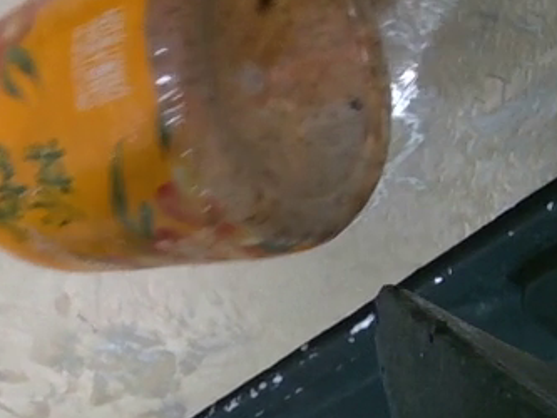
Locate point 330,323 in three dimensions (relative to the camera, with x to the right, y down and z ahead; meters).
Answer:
(0.015, 0.035, 0.229)

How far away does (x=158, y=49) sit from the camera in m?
0.103

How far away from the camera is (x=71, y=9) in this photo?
11.6 cm

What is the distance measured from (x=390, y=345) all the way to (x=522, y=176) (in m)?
0.063

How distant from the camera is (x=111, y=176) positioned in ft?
0.371

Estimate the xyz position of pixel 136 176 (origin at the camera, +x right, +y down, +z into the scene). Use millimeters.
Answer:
(-22, -5, 110)

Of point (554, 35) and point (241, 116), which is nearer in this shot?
point (241, 116)

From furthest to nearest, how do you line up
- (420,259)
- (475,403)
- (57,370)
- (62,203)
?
(57,370)
(420,259)
(62,203)
(475,403)

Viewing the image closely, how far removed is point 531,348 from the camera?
0.209 meters

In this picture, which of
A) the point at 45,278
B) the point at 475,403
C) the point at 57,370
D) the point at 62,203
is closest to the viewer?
the point at 475,403

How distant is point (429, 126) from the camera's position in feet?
0.587

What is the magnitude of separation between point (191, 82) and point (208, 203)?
0.059ft

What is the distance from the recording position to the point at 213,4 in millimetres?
111

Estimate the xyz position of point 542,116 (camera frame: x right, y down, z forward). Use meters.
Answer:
(0.058, -0.021, 0.171)

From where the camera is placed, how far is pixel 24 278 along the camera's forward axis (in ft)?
0.825

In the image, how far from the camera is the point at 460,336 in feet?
0.372

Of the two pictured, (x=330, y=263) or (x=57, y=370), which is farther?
(x=57, y=370)

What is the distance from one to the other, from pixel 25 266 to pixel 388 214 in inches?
5.08

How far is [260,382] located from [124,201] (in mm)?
151

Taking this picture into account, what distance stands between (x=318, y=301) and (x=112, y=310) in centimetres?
7.5

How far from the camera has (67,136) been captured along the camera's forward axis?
116 mm

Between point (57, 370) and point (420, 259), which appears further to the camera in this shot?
point (57, 370)
